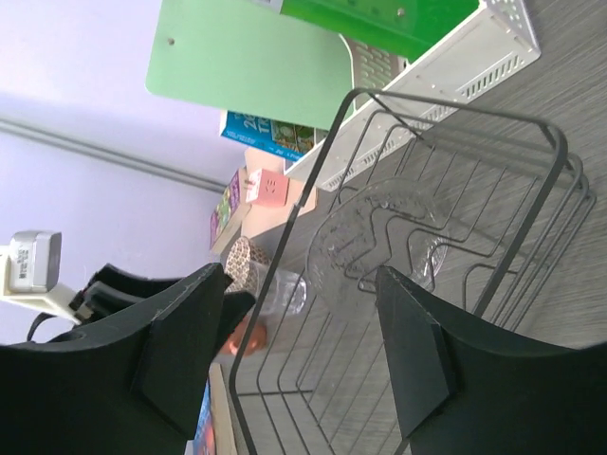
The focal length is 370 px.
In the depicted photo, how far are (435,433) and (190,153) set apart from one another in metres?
0.939

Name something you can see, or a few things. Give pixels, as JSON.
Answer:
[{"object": "clear glass", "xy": [365, 232]}]

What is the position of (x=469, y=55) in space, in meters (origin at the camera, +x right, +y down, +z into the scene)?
(0.152, -0.159, 0.341)

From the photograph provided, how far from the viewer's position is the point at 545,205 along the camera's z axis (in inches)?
12.08

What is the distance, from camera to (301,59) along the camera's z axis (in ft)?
1.521

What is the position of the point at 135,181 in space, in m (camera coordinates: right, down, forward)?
(-0.431, -0.116, 0.938)

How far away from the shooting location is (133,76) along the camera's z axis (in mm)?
699

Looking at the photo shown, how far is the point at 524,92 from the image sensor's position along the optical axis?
0.345m

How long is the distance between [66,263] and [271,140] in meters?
0.602

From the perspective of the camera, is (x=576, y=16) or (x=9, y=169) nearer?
(x=576, y=16)

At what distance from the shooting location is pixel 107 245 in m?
0.856

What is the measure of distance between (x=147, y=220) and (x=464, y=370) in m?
0.958

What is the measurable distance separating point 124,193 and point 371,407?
0.775 meters

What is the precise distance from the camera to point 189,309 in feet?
0.340

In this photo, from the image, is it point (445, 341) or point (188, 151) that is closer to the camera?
point (445, 341)

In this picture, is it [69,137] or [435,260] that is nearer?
[435,260]

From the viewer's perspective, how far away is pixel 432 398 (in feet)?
0.276

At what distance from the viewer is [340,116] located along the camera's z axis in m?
0.401
